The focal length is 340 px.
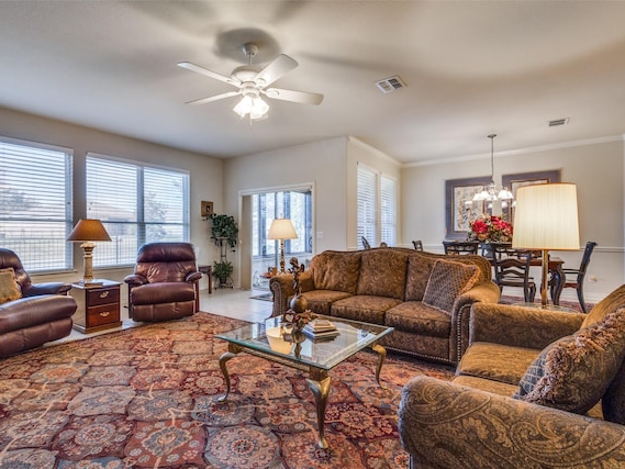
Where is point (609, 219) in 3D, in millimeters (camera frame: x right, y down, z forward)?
(4662, -244, 5393)

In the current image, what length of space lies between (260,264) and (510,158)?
16.6ft

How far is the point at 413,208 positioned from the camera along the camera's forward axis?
7.22m

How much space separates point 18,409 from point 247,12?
3.02 metres

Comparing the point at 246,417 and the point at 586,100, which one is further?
the point at 586,100

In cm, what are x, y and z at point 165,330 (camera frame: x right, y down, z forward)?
(-169, 110, 381)

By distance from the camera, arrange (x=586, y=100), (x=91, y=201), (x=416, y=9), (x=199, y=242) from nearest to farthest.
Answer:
(x=416, y=9) → (x=586, y=100) → (x=91, y=201) → (x=199, y=242)

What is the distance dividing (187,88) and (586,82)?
4080 mm

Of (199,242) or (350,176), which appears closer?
(350,176)

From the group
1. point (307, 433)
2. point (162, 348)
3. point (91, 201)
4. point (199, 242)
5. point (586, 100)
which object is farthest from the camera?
point (199, 242)

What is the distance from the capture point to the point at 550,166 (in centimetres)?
582

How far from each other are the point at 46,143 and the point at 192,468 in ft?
15.4

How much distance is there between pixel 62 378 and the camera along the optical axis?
2519 millimetres

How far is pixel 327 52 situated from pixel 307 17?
0.48 metres

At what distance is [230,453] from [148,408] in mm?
759

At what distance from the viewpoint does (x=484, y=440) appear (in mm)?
947

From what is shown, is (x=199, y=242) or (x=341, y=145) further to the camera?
(x=199, y=242)

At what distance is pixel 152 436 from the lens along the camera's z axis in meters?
1.82

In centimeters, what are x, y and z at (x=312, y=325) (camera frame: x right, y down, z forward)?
(0, 64, 234)

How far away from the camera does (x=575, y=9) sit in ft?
7.61

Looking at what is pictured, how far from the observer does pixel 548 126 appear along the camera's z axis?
4844 mm

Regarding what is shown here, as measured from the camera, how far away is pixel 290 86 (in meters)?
3.43

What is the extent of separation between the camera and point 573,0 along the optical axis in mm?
2235
